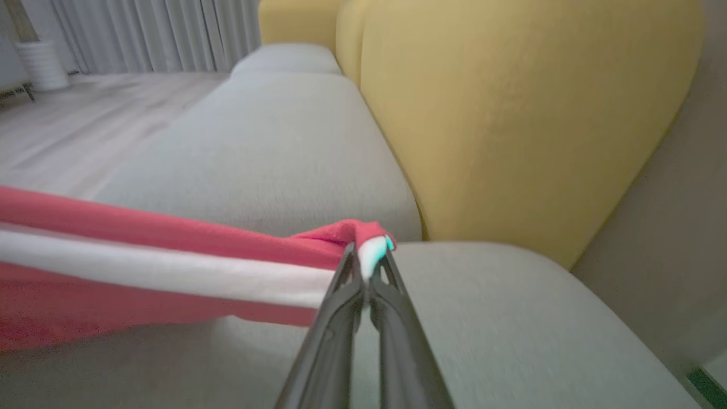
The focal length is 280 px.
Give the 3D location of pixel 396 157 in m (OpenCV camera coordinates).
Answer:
(0.076, -0.165, 0.663)

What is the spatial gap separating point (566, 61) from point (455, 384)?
13.92 inches

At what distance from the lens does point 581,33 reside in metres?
0.289

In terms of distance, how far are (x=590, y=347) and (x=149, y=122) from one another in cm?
216.5

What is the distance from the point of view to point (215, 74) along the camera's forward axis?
2.788 meters

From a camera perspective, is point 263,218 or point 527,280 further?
point 263,218

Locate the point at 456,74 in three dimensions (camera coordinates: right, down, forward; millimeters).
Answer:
(133, -219, 398)

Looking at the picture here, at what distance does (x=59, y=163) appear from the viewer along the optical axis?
1207 millimetres

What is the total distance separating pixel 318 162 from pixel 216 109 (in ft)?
1.314

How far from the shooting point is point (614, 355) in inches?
9.35

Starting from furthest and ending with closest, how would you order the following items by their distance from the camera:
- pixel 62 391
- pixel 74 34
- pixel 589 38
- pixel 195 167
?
pixel 74 34
pixel 195 167
pixel 589 38
pixel 62 391

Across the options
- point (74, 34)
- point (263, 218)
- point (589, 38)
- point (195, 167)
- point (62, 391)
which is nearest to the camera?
point (62, 391)

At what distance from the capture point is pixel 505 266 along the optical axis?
1.065ft

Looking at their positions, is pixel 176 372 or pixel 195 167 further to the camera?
pixel 195 167

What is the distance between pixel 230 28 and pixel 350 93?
2.646 metres

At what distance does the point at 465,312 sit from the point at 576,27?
0.324 meters

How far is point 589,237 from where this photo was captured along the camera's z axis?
1.603ft

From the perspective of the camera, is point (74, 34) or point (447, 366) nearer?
point (447, 366)

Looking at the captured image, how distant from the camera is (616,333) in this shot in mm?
264

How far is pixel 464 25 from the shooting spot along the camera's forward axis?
0.385 metres

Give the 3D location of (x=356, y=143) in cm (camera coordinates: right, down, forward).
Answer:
(-1.6, -18.3, 60.8)

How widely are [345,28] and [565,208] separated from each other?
1.633 metres

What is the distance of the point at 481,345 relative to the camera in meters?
0.229
